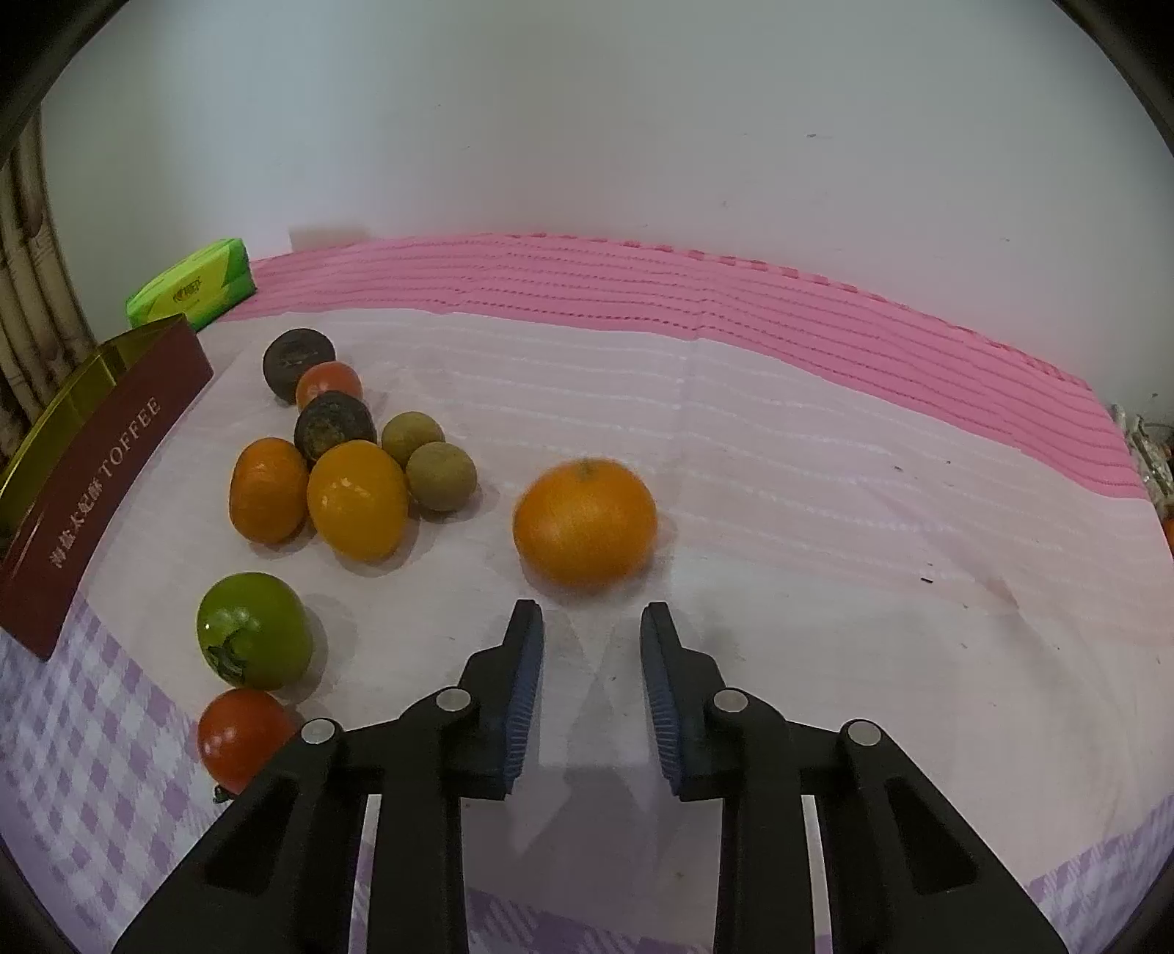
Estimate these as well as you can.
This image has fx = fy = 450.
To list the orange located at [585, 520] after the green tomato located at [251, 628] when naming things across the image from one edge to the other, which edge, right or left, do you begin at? Left
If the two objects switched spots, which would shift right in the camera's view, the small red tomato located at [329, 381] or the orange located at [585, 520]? The small red tomato
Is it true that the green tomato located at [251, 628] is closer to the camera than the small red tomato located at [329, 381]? Yes
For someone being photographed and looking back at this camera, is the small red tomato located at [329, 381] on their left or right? Right
